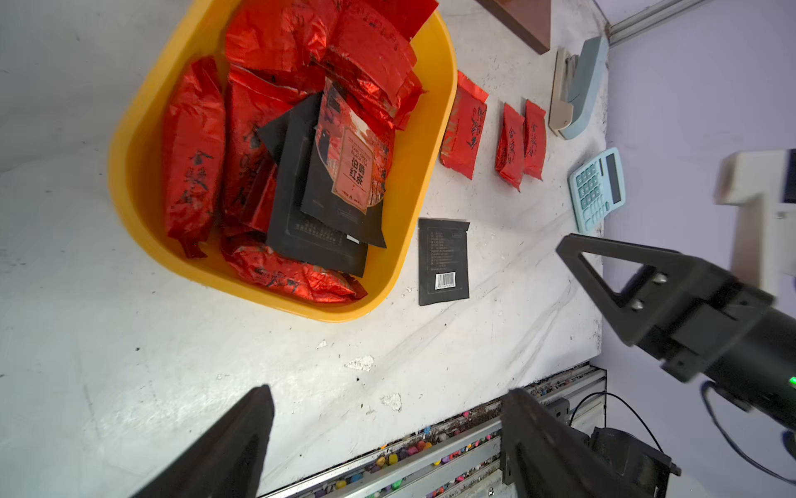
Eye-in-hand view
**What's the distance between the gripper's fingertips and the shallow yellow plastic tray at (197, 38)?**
Around 17.9 cm to the shallow yellow plastic tray.

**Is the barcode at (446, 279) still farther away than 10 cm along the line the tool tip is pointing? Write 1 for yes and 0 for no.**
1

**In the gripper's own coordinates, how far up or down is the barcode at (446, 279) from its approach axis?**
Move the gripper 9.0 cm down.

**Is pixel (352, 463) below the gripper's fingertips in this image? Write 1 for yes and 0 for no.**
1.

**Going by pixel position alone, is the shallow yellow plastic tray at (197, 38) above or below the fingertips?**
The shallow yellow plastic tray at (197, 38) appears above the fingertips in the image.

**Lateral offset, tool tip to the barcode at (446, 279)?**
Probably 6.4 cm right.

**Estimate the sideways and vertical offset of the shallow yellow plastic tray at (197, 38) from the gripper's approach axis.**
Go 9.5 cm left and 11.1 cm up.

